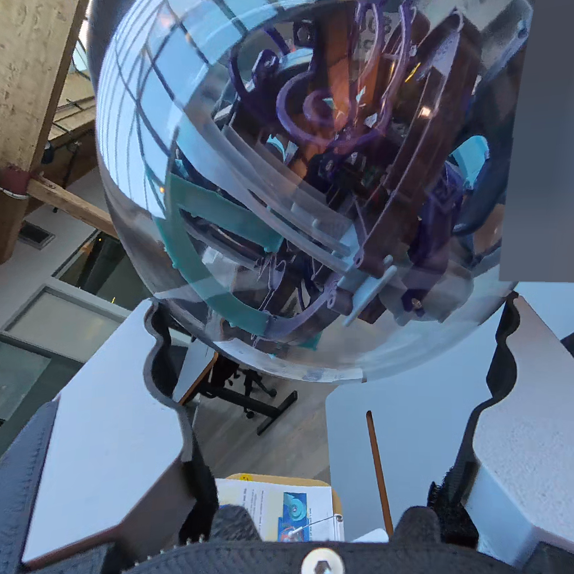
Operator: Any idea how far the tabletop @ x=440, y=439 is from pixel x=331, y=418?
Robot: roughly 15.5 inches
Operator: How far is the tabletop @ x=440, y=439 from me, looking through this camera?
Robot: roughly 26.2 inches
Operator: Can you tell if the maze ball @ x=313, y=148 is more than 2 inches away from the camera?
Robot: yep
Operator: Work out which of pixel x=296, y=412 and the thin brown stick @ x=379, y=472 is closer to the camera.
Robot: the thin brown stick @ x=379, y=472
